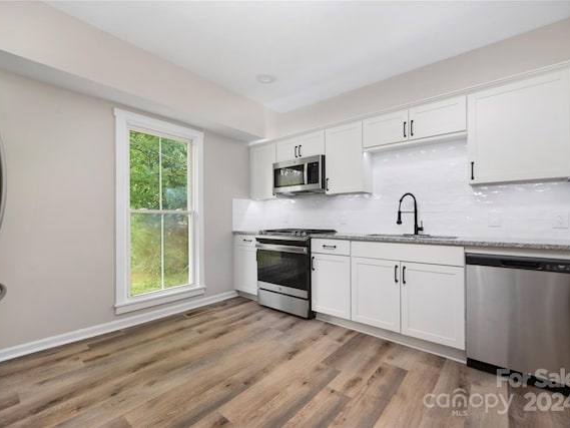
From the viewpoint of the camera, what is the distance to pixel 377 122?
118 inches

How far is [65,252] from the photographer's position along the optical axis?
2.50 m

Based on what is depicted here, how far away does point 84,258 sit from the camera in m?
2.61

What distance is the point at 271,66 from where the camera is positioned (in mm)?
3020

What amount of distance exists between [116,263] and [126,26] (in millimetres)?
2183

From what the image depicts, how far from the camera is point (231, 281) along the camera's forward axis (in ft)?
13.0

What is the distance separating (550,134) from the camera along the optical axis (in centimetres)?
215

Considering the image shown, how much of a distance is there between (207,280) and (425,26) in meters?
3.52

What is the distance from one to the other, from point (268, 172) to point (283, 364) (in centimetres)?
257

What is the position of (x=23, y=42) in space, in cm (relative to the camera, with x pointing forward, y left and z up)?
(201, 192, 126)

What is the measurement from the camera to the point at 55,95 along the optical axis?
2.43 m

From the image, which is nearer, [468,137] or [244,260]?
[468,137]

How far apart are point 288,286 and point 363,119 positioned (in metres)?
2.07

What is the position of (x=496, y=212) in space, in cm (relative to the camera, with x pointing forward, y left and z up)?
(256, -191, 1)

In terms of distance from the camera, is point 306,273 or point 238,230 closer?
point 306,273

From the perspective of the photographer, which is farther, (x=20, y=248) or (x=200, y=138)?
(x=200, y=138)

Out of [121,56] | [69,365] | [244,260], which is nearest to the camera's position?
[69,365]

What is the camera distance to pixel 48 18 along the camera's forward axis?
83.4 inches

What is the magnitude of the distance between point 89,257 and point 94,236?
20 cm

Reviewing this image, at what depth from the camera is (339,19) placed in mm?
2296

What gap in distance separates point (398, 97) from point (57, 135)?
339 cm

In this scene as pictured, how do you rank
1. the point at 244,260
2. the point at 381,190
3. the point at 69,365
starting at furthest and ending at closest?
the point at 244,260 > the point at 381,190 > the point at 69,365

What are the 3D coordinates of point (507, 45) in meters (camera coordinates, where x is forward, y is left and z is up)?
(2.51, -1.96, 1.49)
